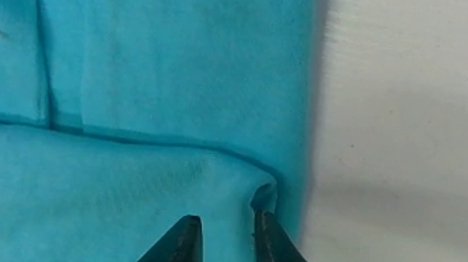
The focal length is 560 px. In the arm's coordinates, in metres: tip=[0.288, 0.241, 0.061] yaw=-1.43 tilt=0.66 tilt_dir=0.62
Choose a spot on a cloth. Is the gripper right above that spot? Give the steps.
Cloth: pixel (55, 7)
Spot straight below the gripper: (254, 198)
Gap right in the picture: about -0.070 m
Gap up in the picture: about 0.056 m
Picture right, in the arm's axes = (cos(yaw), sin(yaw)) = (cos(-1.43), sin(-1.43)) = (0.140, -0.990)
Picture up, in the arm's axes = (-sin(yaw), cos(yaw)) = (0.990, 0.140)
Move = gap right * picture right + gap up * picture up = -0.070 * (0.140, -0.990) + 0.056 * (0.990, 0.140) = (0.046, 0.077) m
New position = tip + move = (0.288, 0.241) + (0.046, 0.077) = (0.334, 0.318) m
Length of the move = sqrt(0.046^2 + 0.077^2) = 0.090 m
Lined up (within 0.02 m)? 0.090 >= 0.02, so no
